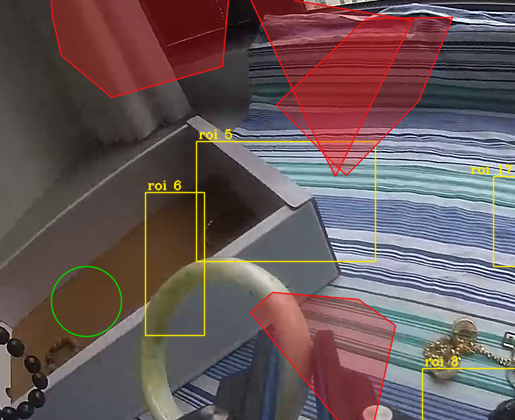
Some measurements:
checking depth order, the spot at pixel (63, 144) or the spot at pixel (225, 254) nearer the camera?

the spot at pixel (225, 254)

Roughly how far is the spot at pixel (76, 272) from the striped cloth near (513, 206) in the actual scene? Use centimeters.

61.5 cm

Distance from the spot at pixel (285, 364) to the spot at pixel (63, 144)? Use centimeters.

110.5 cm

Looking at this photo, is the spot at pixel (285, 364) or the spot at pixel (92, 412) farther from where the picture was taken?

the spot at pixel (92, 412)

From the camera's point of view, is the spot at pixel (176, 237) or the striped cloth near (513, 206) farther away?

the spot at pixel (176, 237)

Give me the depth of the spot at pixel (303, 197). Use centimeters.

30.8 cm

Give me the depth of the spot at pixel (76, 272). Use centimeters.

56.0 cm

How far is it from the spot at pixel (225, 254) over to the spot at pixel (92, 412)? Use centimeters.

20.1 cm

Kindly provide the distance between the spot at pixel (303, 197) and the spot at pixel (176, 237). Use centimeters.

26.2 cm

